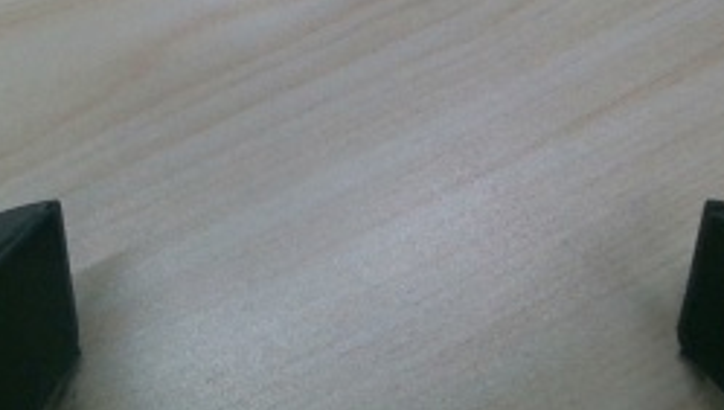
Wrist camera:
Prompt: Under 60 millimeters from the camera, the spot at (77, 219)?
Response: no

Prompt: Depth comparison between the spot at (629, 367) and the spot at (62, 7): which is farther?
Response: The spot at (62, 7) is further away.

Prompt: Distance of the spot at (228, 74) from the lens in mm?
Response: 116 millimeters.

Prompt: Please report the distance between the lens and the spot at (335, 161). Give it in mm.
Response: Estimated at 110 millimeters.

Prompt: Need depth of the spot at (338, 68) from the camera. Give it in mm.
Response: Estimated at 118 millimeters.

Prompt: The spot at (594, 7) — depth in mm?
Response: Roughly 129 millimeters from the viewpoint.

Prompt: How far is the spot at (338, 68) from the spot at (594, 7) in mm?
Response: I get 54 millimeters.

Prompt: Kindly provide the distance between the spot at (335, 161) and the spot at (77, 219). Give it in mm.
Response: Approximately 45 millimeters.

